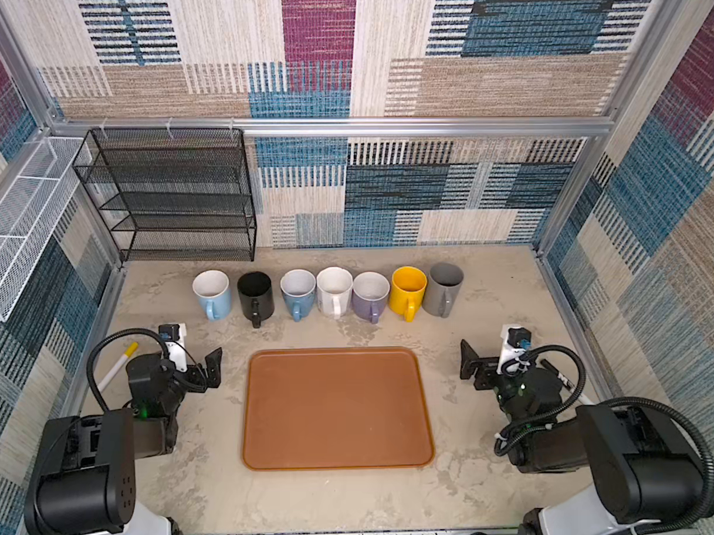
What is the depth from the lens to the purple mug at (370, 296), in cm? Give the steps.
Edges: (368, 320), (372, 271)
Physical size ~ 11.8 cm
Size in the image = sqrt((372 - 368)**2 + (320 - 271)**2) = 49 px
Focal length ~ 450 px
Distance = focal length * physical size / size in the image = 450 * 11.8 / 49 = 108.4 cm
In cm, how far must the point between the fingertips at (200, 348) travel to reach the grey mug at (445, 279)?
56.5
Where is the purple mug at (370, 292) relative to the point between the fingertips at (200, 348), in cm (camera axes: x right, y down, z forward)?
38.0, -12.2, 15.4
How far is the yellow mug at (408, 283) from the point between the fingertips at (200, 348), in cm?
50.7
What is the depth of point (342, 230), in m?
1.238
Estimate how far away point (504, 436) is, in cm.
73.7
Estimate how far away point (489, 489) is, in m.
0.837
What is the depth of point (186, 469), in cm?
86.9
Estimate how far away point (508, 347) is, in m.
0.798
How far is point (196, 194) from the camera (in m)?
1.133
